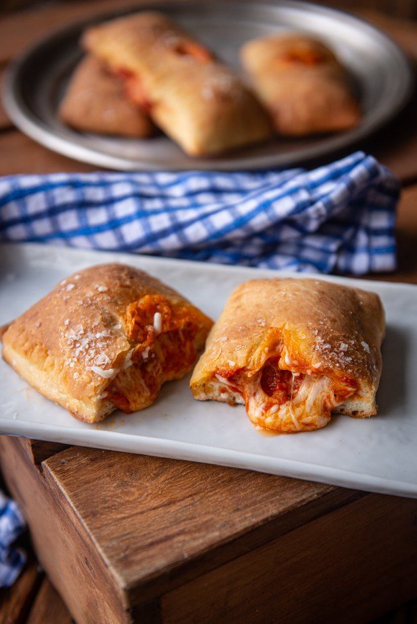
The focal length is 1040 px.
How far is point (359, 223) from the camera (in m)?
0.685
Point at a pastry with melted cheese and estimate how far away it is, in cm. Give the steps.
Location: (294, 353)
Edges: (195, 367), (380, 342)
Size in pixels = sqrt((380 - 195)^2 + (367 - 342)^2) = 187 px
Real size: about 9.3 cm
Depth = focal length * real size / size in pixels = 1040 * 9.3 / 187 = 51.7 cm
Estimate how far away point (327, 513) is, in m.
0.506
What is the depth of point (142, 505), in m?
0.488
